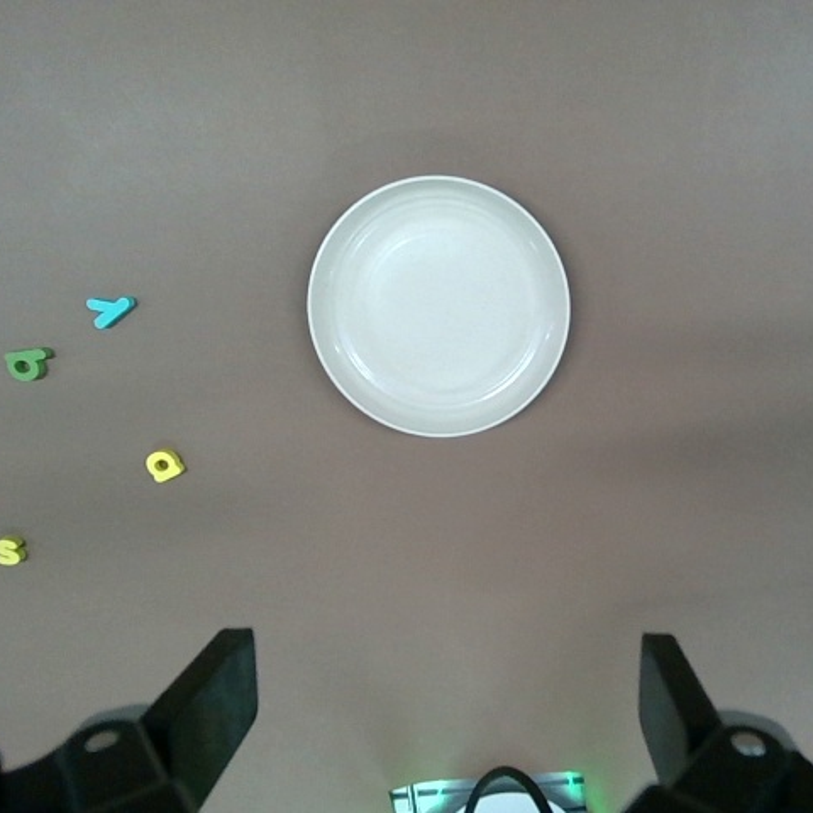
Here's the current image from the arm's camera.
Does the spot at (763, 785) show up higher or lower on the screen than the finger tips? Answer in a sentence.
In the picture, the spot at (763, 785) appears lower than the finger tips.
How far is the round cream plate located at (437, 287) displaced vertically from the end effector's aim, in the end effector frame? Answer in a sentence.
On the wrist cam picture, the round cream plate located at (437, 287) is away from where the fingers aim, vertically, by 11.4 cm up.
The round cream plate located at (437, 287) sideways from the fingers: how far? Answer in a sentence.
The lateral offset of the round cream plate located at (437, 287) from the gripper fingertips is 3.2 cm to the left.
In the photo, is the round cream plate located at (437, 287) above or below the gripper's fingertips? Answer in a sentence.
In the photo, the round cream plate located at (437, 287) is above the gripper's fingertips.
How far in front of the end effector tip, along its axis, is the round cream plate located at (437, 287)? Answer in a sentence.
The gripper's remaining advance to be level with the round cream plate located at (437, 287) is 36.4 cm.
